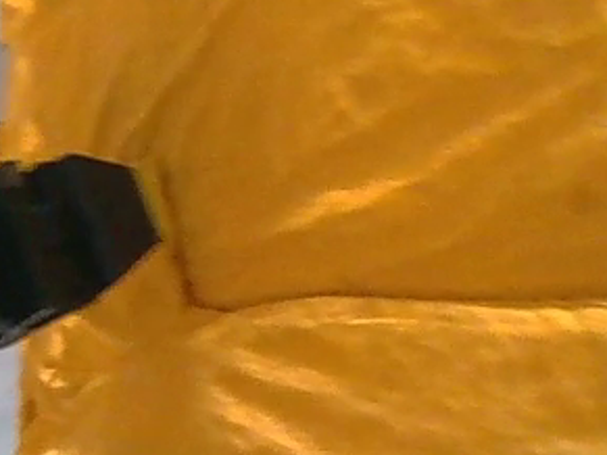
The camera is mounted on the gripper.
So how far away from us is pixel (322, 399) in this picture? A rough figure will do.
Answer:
34 cm or so.
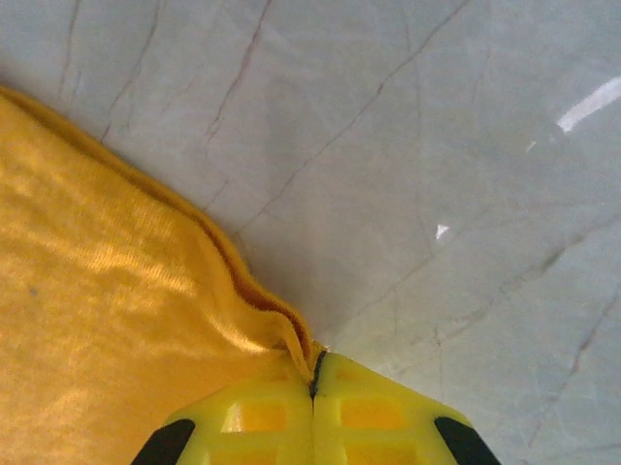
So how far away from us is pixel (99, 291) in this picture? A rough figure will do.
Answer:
9 cm or so.
